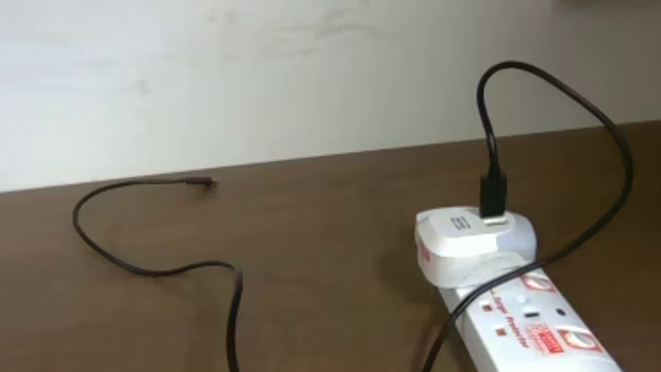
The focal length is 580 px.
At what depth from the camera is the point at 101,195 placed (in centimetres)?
57.7

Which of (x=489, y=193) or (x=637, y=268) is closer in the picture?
(x=489, y=193)

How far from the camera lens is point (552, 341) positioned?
319 mm

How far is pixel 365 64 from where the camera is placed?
1.974 feet

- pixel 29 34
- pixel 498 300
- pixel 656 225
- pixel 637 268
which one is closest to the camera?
pixel 498 300

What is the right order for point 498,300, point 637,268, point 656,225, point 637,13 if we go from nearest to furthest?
point 498,300
point 637,268
point 656,225
point 637,13

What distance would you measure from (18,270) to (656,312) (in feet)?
1.55

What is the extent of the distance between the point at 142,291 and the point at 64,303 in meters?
0.06

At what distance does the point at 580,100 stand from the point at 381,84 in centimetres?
21.6

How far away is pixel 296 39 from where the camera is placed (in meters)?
0.58

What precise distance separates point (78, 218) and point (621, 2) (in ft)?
1.90

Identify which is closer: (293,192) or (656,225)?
(656,225)

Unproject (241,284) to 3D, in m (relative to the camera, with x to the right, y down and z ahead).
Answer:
(-0.067, 0.074, 0.425)

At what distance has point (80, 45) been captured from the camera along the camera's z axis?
549mm

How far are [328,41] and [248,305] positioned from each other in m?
0.30

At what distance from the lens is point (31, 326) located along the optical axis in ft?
1.27

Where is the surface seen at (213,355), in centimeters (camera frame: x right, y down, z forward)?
(-7.5, 10.8, 35.5)

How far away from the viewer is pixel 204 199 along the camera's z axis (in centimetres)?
55.6

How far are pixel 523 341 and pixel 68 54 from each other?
1.573 ft

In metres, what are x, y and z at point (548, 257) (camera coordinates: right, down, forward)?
(0.159, 0.054, 0.435)

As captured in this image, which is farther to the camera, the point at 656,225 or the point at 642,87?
the point at 642,87

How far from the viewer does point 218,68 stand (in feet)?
1.90

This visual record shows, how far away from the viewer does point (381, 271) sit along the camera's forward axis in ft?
1.42
